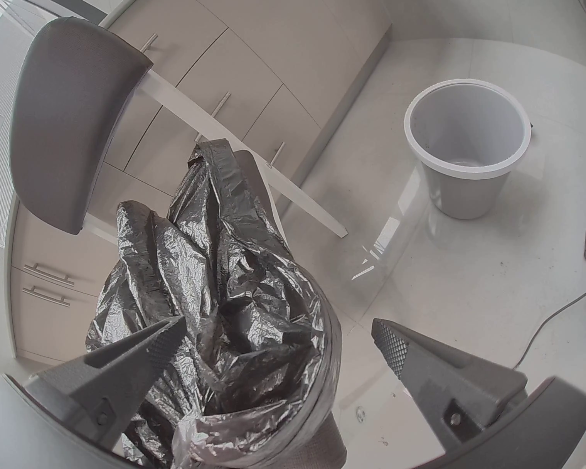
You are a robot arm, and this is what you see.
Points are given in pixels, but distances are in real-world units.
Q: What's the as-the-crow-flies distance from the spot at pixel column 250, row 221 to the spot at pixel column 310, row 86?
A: My estimate is 62.8 cm.
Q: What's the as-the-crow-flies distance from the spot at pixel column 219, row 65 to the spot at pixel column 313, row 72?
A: My estimate is 32.1 cm.
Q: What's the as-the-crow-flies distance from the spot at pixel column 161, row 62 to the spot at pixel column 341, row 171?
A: My estimate is 63.5 cm.
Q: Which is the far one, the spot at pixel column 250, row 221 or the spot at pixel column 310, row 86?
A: The spot at pixel column 310, row 86 sits farther back.
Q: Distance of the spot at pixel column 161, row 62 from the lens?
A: I'd estimate 29.2 cm.
